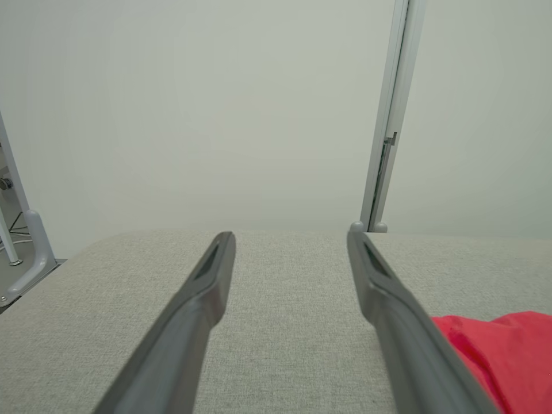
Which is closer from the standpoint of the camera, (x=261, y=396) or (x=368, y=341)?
(x=261, y=396)

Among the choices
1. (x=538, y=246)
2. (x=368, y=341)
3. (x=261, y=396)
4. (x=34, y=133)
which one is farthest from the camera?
(x=34, y=133)

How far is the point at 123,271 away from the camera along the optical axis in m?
0.376

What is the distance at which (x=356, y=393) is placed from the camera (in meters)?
0.215

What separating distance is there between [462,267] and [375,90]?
47.8cm

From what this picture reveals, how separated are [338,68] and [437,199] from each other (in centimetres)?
45.5

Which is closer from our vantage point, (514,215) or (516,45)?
(516,45)

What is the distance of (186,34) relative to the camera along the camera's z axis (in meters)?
0.635

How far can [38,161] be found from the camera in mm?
758

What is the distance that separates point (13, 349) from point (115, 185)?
0.586 metres

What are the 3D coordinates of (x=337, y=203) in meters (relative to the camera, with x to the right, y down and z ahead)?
(0.173, -0.009, 0.789)

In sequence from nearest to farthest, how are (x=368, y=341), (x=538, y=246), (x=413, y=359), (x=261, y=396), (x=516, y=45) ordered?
1. (x=413, y=359)
2. (x=261, y=396)
3. (x=368, y=341)
4. (x=538, y=246)
5. (x=516, y=45)

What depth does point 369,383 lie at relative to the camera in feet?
0.726

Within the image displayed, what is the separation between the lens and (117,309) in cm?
30.9

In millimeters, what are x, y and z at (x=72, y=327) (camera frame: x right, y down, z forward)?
(-200, 119, 287)

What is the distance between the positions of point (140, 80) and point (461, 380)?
31.21 inches

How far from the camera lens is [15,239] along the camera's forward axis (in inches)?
47.71

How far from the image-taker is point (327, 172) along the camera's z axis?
0.756m

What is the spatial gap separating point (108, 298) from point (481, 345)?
0.367m

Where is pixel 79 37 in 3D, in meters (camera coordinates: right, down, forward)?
(-0.446, -0.383, 0.640)

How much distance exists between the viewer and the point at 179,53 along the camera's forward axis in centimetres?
65.2

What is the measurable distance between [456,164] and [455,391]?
0.839 metres
